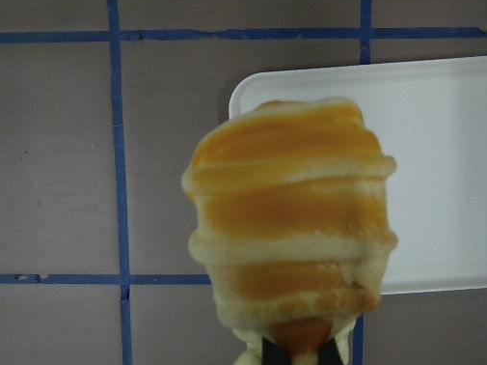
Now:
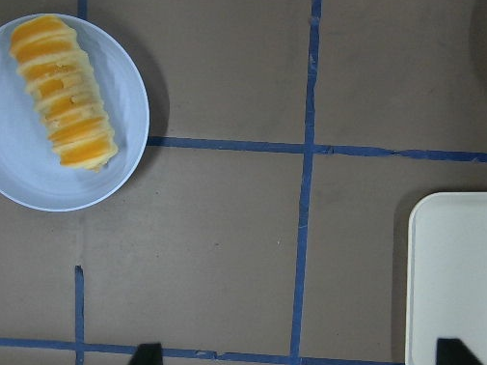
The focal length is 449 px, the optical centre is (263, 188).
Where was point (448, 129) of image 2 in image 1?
[267, 3]
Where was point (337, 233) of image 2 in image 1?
[156, 130]
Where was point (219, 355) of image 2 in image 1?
[42, 279]
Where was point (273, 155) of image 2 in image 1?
[76, 46]
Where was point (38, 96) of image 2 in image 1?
out of view
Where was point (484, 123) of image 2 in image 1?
out of view
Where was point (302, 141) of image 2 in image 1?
[106, 27]
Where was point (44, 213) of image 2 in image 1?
out of view
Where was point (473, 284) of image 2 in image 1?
hidden
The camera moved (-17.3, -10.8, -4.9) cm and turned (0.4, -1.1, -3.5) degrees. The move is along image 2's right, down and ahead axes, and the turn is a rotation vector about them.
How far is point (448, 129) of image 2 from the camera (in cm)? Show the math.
In image 1: (267, 3)
Lens distortion: small
With the camera's turn undone = (267, 3) rotated by (-0.4, 1.1, 3.5) degrees = (287, 7)
Disparity in x = 287 - 448 = -161 px
Pixels from centre = 287 - 263 = 24 px
Depth = (focal length × move right - pixels from centre × move ahead) / disparity = (449 × (-17.3) - 24 × (-4.9)) / (-161) = (-7767.7 - (-117.6)) / (-161) = -7650.1 / (-161) = 47.5 cm
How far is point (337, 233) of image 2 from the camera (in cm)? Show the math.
In image 1: (156, 130)
Lens distortion: small
With the camera's turn undone = (156, 130) rotated by (-0.4, 1.1, 3.5) degrees = (169, 127)
Disparity in x = 169 - 337 = -168 px
Pixels from centre = 169 - 263 = -94 px
Depth = (focal length × move right - pixels from centre × move ahead) / disparity = (449 × (-17.3) - (-94) × (-4.9)) / (-168) = (-7767.7 - 460.6) / (-168) = -8228.3 / (-168) = 49.0 cm
